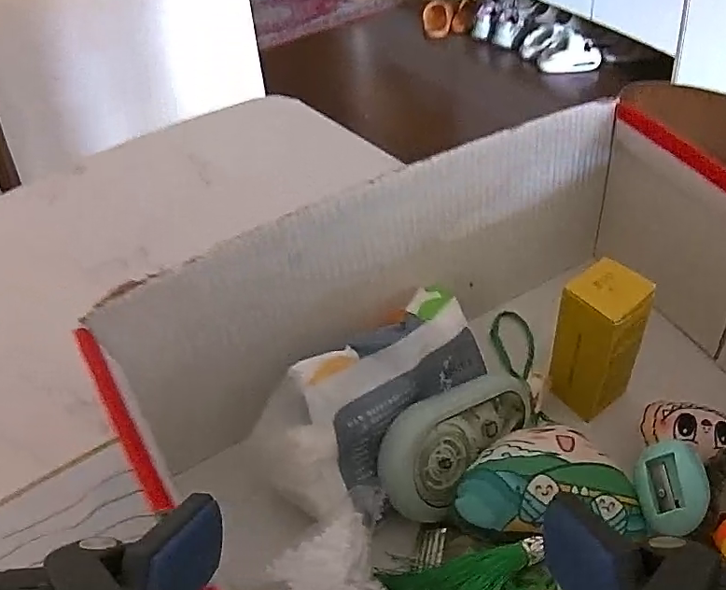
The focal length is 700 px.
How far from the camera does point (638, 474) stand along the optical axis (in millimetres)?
267

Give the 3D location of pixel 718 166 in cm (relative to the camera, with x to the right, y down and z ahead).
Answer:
(16.4, -6.2, 29.3)

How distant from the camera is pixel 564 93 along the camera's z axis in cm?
211.5

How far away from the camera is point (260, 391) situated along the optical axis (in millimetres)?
324

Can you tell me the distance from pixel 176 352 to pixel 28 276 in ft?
0.75

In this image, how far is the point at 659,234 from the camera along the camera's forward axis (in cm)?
35.0

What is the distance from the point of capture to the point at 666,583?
3.37 inches

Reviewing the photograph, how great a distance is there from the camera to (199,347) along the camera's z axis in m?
0.29

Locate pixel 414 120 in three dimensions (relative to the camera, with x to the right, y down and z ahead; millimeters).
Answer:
(152, -519, 2041)

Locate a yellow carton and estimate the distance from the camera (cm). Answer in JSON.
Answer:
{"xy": [600, 325], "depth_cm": 28.5}

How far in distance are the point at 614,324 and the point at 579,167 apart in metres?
0.11

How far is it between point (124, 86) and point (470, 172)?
109.6 cm

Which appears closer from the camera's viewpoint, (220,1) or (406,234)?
(406,234)

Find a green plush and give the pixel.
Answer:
[539,482]

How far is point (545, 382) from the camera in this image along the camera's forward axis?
0.34 m

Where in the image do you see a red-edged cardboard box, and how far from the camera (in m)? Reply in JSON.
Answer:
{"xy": [411, 211], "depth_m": 0.313}

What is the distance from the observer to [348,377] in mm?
274

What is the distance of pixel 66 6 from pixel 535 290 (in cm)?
104.6

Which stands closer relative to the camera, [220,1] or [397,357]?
[397,357]

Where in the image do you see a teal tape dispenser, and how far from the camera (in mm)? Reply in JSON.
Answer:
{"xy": [451, 436], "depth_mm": 287}

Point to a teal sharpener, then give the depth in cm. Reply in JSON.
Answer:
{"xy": [671, 492], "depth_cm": 25.4}
